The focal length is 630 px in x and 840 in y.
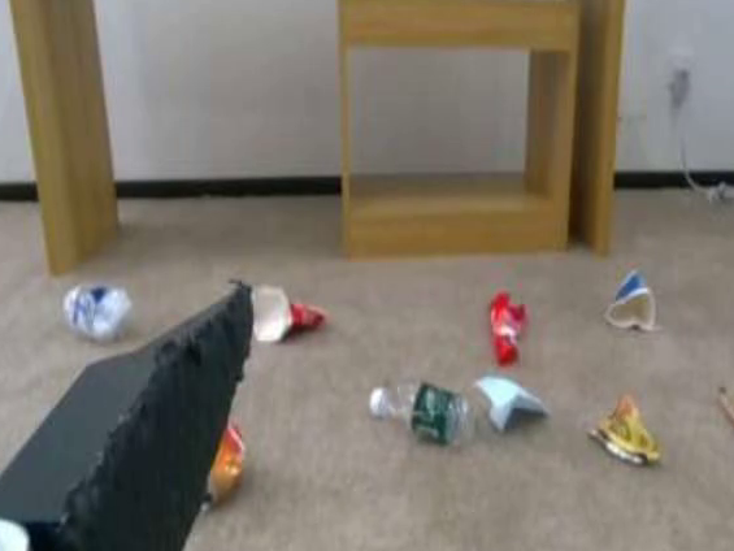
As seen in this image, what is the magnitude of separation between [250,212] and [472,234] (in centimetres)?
76.8

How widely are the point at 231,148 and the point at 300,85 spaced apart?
281mm

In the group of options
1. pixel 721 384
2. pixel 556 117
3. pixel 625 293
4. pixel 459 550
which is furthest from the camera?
pixel 556 117

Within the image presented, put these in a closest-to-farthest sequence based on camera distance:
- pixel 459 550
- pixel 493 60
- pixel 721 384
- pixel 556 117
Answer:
pixel 459 550 < pixel 721 384 < pixel 556 117 < pixel 493 60

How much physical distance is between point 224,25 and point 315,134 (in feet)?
1.240

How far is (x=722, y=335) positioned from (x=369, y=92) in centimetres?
132.6

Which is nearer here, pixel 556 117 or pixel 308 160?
pixel 556 117

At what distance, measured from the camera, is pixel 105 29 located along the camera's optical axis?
2110 millimetres

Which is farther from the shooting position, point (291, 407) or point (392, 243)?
point (392, 243)

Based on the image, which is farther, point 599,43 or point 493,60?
point 493,60

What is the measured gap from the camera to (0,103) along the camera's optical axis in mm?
2140

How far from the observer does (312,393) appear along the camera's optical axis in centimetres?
105.2

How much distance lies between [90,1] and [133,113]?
0.385 m

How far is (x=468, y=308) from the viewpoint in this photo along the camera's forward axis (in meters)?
1.323

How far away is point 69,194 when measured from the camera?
1637mm

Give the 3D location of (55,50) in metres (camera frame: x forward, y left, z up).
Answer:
(1.591, 0.720, 0.395)

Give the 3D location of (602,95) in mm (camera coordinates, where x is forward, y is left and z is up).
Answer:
(1523, -600, 346)

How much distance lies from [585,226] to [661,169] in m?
0.782

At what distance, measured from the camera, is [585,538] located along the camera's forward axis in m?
0.720

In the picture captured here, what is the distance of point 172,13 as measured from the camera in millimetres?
2102

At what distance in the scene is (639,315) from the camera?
1201 mm

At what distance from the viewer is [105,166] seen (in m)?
1.890

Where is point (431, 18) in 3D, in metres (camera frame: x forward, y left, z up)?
(1.510, -0.162, 0.465)
